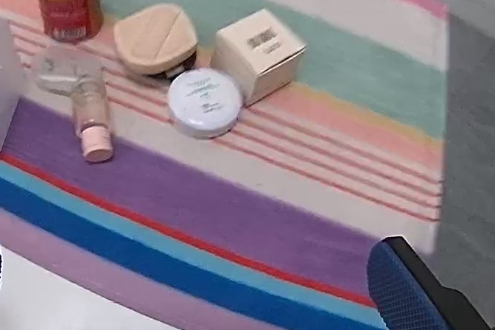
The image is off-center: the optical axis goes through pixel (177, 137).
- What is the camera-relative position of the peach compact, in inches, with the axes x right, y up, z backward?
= (-0.7, 1.9, -13.6)
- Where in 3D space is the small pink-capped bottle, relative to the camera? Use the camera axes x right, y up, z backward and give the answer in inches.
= (-2.5, -0.2, -12.7)
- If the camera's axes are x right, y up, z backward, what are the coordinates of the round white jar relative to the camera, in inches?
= (0.7, 0.1, -13.4)
